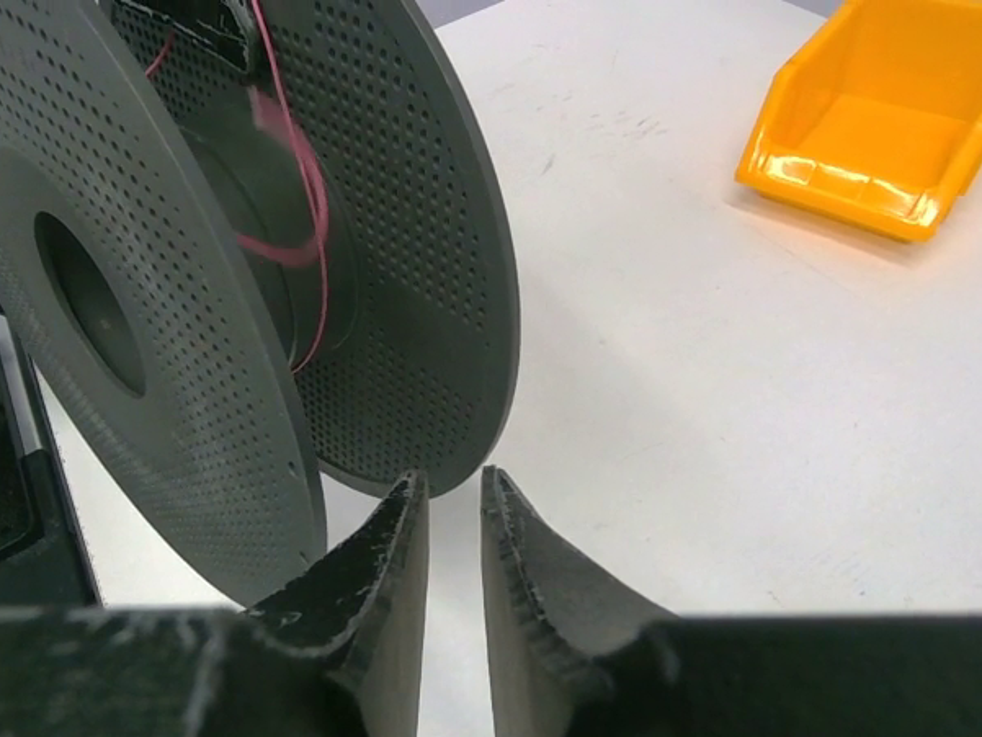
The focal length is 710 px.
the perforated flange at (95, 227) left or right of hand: Left.
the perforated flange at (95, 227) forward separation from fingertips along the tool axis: 1.8 inches.
